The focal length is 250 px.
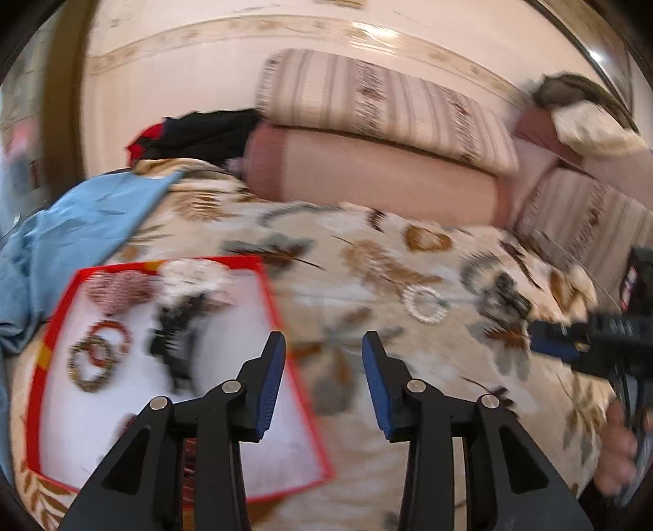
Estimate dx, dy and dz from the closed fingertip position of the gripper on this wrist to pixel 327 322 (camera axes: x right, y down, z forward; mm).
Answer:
(4, 20, 147)

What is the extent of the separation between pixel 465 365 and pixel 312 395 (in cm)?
18.4

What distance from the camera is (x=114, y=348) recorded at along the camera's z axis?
0.174 m

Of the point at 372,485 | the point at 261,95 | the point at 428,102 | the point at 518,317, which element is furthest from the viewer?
the point at 428,102

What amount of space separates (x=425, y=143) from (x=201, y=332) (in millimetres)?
593

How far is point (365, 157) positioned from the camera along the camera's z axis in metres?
0.563

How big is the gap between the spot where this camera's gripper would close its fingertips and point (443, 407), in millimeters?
77

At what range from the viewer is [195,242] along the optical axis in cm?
35.9

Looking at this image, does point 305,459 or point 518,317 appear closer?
point 305,459

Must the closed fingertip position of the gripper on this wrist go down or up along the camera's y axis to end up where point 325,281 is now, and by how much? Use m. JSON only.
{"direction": "up", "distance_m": 0.024}

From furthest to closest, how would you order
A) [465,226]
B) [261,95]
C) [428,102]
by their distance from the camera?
[465,226], [428,102], [261,95]

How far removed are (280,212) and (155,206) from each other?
0.882ft

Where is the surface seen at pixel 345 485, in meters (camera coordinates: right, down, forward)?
(0.015, 0.156, 0.137)

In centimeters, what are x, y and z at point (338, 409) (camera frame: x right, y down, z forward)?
(1.2, 11.8, 19.5)

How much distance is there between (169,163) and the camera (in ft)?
1.714

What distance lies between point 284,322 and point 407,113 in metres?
0.555

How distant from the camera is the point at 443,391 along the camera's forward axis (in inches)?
8.63

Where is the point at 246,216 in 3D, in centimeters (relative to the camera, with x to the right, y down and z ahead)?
(-15.0, -11.0, 45.8)

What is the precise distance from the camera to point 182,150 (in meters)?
0.567

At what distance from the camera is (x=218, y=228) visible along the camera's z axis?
1.328 ft

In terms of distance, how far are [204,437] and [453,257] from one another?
0.502 m

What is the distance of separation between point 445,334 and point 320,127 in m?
0.507

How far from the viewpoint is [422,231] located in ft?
1.743

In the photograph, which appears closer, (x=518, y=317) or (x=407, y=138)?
(x=518, y=317)

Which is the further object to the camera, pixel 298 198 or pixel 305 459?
pixel 298 198

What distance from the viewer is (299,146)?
548 mm

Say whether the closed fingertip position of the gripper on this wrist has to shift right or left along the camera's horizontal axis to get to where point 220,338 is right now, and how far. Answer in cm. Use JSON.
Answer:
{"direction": "left", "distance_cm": 10.2}
